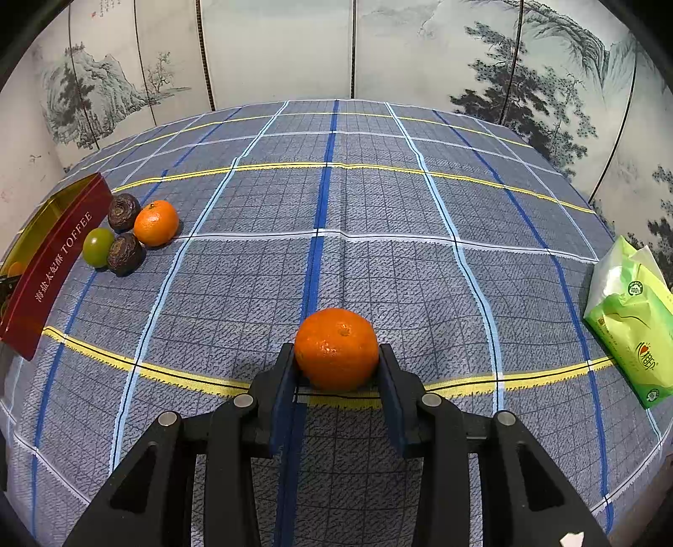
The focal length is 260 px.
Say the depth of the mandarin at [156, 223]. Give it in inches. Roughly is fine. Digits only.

6

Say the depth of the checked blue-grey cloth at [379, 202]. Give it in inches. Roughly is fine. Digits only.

8

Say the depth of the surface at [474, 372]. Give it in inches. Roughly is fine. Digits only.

5

